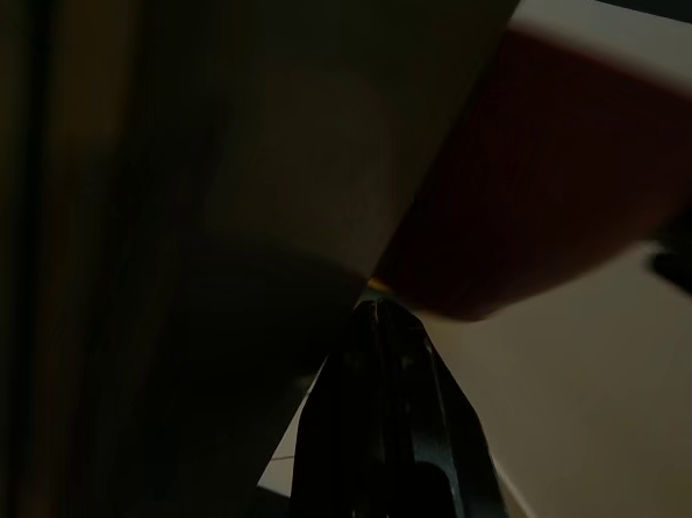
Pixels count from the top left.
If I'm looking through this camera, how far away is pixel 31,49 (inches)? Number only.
3.8
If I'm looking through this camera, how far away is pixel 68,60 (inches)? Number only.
3.7
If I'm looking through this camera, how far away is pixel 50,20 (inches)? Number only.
3.6
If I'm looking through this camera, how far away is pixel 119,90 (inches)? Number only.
3.7
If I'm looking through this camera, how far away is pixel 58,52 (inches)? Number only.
3.7
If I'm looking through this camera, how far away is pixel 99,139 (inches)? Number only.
4.0
